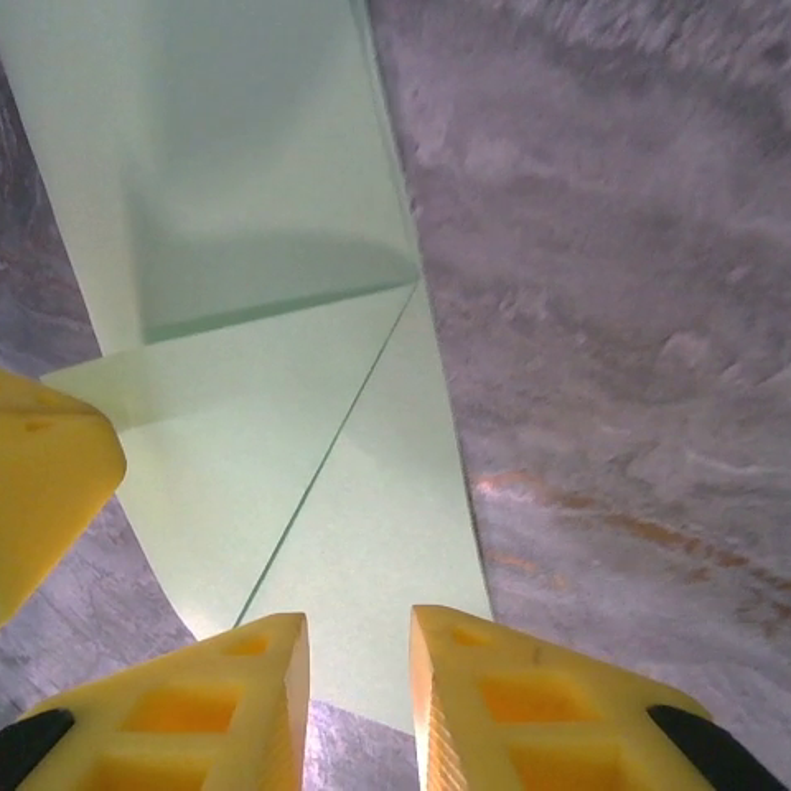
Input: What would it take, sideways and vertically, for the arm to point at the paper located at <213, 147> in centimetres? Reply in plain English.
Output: 2.7 cm left and 6.3 cm up should do it.
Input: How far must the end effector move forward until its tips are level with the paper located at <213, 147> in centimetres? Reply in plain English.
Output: Around 6.2 cm forward.
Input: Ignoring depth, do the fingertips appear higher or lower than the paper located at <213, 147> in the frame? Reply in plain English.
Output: In the frame, the fingertips appear lower than the paper located at <213, 147>.
